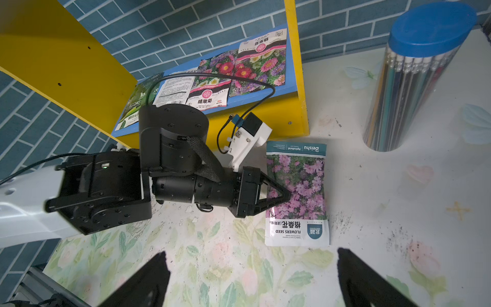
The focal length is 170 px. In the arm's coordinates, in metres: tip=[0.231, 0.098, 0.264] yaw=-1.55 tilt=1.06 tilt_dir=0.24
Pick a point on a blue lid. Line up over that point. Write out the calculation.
Blue lid: at (432, 28)
Going straight down, the gripper lands at: (300, 269)
Gap right in the image ≈ 0.189 m
Gap up in the image ≈ 0.204 m
Image right, in the arm's axes = (cos(yaw), sin(yaw)) = (cos(-1.55), sin(-1.55)) = (0.021, -1.000)
Image up, in the arm's axes = (-sin(yaw), cos(yaw)) = (1.000, 0.021)
Move = gap right × image right + gap up × image up = 0.189 × (0.021, -1.000) + 0.204 × (1.000, 0.021) = (0.208, -0.185) m
New position = tip + move = (0.231, 0.098) + (0.208, -0.185) = (0.439, -0.087) m
Distance to move = √(0.208² + (-0.185)²) = 0.278 m
Lined up before the move (within 0.02 m)? 0.278 ≥ 0.02, so no
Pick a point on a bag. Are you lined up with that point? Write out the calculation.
Bag: at (297, 191)
Going straight down, the gripper lands at: (300, 269)
Gap right in the image ≈ 0.016 m
Gap up in the image ≈ 0.110 m
Image right, in the arm's axes = (cos(yaw), sin(yaw)) = (cos(-1.55), sin(-1.55)) = (0.021, -1.000)
Image up, in the arm's axes = (-sin(yaw), cos(yaw)) = (1.000, 0.021)
Move = gap right × image right + gap up × image up = 0.016 × (0.021, -1.000) + 0.110 × (1.000, 0.021) = (0.110, -0.014) m
New position = tip + move = (0.231, 0.098) + (0.110, -0.014) = (0.341, 0.084) m
Distance to move = √(0.110² + (-0.014)²) = 0.111 m
Lined up (within 0.02 m)? 0.111 ≥ 0.02, so no
